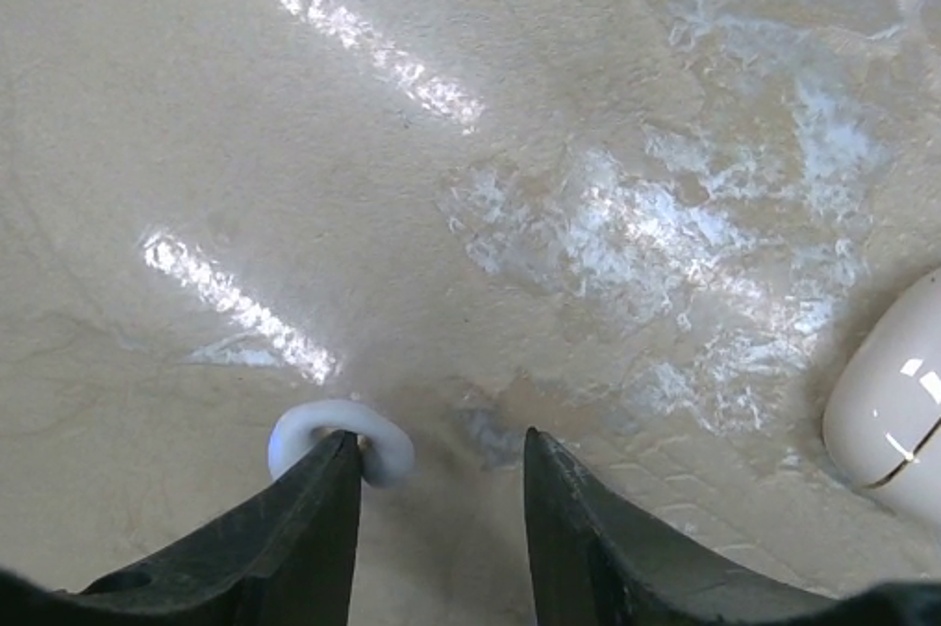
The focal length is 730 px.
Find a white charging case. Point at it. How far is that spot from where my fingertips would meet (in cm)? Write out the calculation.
Where the fingertips would meet: pixel (439, 447), depth ≈ 14.9 cm
White charging case: pixel (923, 423), depth ≈ 14.1 cm
Ahead = object depth − fingertip depth = 14.1 − 14.9 = -0.8 cm
Right of the fingertips ≈ 9.5 cm
Down from the fingertips ≈ -0.5 cm
Total distance = √(ahead² + right² + down²) = √((-0.8)² + 9.5² + (-0.5)²) = 9.5 cm
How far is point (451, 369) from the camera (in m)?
0.178
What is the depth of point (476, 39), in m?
0.170
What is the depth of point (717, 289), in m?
0.167
